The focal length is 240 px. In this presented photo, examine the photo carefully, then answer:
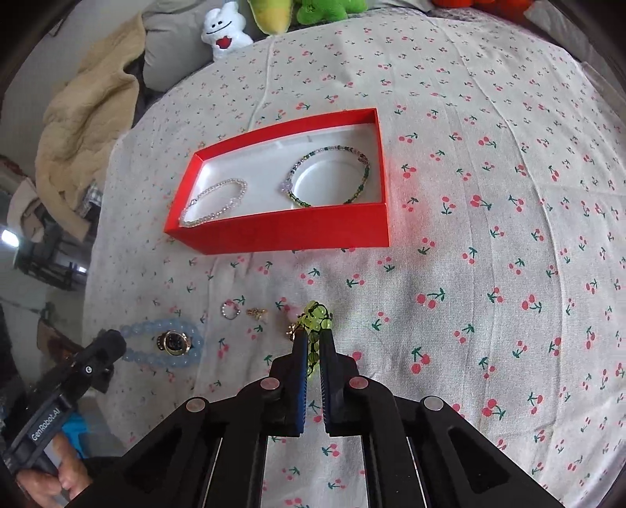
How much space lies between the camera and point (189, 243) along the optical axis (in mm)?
198

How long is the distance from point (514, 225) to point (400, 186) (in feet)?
0.323

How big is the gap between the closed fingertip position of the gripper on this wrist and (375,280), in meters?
0.061

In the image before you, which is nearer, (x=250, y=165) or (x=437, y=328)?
(x=437, y=328)

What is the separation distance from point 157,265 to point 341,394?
26.2 cm

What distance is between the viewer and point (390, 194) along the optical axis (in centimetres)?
17.9

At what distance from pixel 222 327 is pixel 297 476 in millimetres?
136

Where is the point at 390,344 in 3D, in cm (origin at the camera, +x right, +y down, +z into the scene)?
(4.9, 4.5, 14.7)

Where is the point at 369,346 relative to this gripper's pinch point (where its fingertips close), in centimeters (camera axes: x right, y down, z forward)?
(3.5, 1.1, 2.1)

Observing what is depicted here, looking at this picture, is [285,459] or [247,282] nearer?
[285,459]

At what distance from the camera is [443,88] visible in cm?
18.9

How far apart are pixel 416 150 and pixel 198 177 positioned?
206 mm

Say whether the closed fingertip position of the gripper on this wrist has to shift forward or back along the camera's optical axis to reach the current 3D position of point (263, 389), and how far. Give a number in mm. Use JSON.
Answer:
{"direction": "back", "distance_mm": 55}

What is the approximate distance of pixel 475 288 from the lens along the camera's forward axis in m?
0.134

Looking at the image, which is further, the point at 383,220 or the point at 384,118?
the point at 384,118

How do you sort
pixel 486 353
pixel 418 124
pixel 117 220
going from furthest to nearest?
pixel 117 220 > pixel 418 124 > pixel 486 353

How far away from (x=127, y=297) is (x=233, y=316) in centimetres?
19.7

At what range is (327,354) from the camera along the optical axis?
0.096 meters

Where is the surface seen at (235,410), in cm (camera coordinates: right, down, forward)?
(-2.5, 4.2, 6.4)

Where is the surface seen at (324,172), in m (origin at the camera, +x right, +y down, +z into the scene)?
(0.007, -0.075, 0.165)

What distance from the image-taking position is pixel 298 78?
0.258 m

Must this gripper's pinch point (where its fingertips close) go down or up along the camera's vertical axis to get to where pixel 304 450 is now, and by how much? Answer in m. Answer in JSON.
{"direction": "down", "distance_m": 0.085}

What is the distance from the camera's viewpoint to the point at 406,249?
161 mm

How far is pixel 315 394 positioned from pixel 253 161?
19.2 cm

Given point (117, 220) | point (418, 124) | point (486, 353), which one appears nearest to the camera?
point (486, 353)

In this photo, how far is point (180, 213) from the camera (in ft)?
0.621

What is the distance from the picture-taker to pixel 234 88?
297 millimetres
